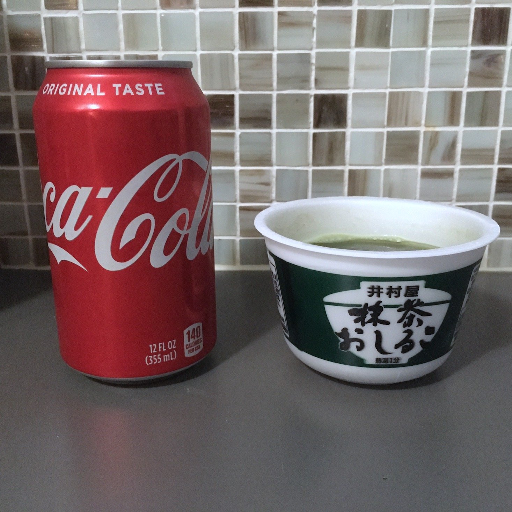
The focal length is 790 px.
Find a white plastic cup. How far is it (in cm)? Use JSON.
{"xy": [373, 285], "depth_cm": 29.5}
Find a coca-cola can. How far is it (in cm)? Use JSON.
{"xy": [128, 216], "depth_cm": 29.6}
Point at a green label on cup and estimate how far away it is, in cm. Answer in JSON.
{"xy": [372, 314], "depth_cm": 29.9}
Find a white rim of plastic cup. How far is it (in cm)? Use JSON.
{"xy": [381, 255], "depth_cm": 28.7}
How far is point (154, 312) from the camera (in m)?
0.310
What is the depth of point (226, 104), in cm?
41.9
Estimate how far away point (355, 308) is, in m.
0.300
